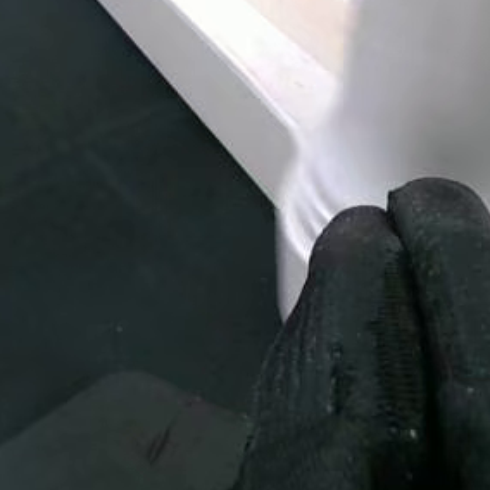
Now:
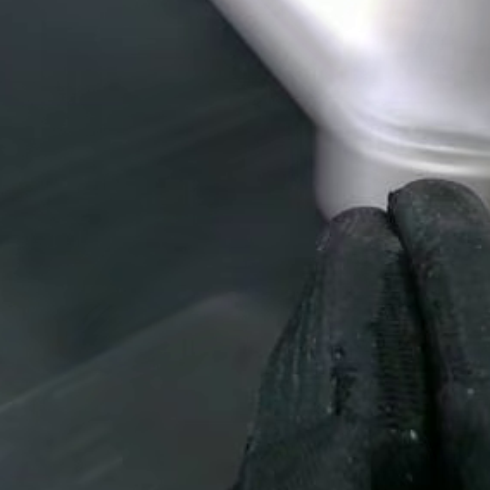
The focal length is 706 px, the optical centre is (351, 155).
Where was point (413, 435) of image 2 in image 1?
on the gripper
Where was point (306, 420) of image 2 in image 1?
on the gripper
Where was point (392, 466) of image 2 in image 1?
on the gripper
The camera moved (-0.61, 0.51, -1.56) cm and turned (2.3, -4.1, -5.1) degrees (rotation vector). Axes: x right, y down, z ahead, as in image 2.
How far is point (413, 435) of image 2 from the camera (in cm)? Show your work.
Same point in image 1: it moves with the camera, so can't triangulate
Depth by eye ≈ 6.0 cm
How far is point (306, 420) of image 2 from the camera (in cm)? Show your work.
Same point in image 1: it moves with the camera, so can't triangulate
Depth by eye ≈ 6.0 cm
